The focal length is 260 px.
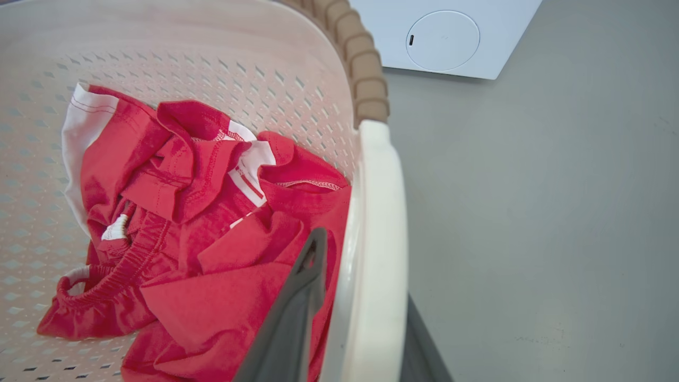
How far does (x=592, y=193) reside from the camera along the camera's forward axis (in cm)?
24.2

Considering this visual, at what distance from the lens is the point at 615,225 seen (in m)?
0.24
